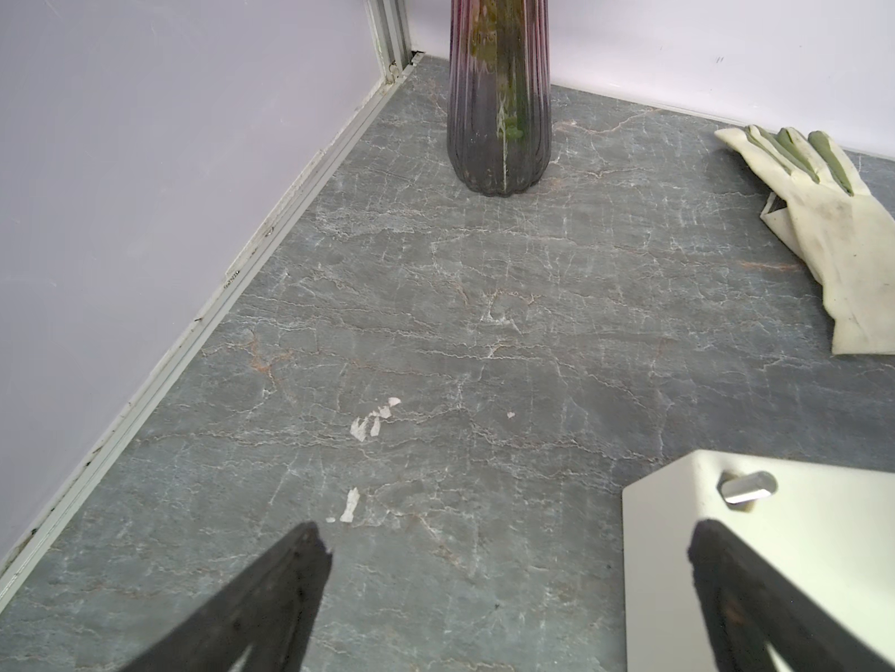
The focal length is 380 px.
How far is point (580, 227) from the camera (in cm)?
35.8
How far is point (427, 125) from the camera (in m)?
0.425
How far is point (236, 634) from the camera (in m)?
0.067
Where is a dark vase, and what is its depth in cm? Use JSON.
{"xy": [500, 61], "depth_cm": 29.4}
